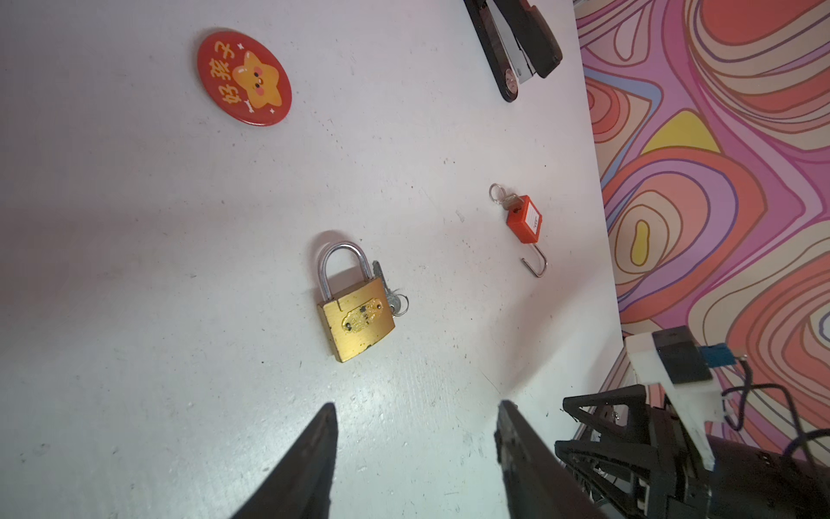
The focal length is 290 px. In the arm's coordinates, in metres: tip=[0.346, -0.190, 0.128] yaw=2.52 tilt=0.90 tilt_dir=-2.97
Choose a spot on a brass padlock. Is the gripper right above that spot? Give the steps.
Brass padlock: at (355, 312)
Where the gripper would land: (289, 362)
Offset right in the image ~ 0.036 m
Offset up in the image ~ 0.028 m
Image right, in the arm's axes = (cos(yaw), sin(yaw)) = (cos(2.52), sin(2.52)) = (-0.813, 0.582)
Image up, in the arm's axes = (-sin(yaw), cos(yaw)) = (-0.582, -0.813)
Move = offset right * image right + offset up * image up = 0.036 * (-0.813, 0.582) + 0.028 * (-0.582, -0.813) = (-0.046, -0.002) m
Goal = tip + move = (0.346, -0.190) + (-0.046, -0.002) = (0.300, -0.192) m
Length of the move = sqrt((-0.046)**2 + (-0.002)**2) = 0.046 m
Lined up (within 0.02 m)? 0.046 >= 0.02, so no
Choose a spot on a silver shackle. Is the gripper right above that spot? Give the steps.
Silver shackle: at (350, 245)
Where the gripper would land: (289, 362)
Offset right in the image ~ 0.034 m
Offset up in the image ~ 0.071 m
Image right, in the arm's axes = (cos(yaw), sin(yaw)) = (cos(2.52), sin(2.52)) = (-0.813, 0.582)
Image up, in the arm's axes = (-sin(yaw), cos(yaw)) = (-0.582, -0.813)
Move = offset right * image right + offset up * image up = 0.034 * (-0.813, 0.582) + 0.071 * (-0.582, -0.813) = (-0.069, -0.038) m
Goal = tip + move = (0.346, -0.190) + (-0.069, -0.038) = (0.277, -0.228) m
Length of the move = sqrt((-0.069)**2 + (-0.038)**2) = 0.079 m
Lined up (within 0.02 m)? 0.079 >= 0.02, so no
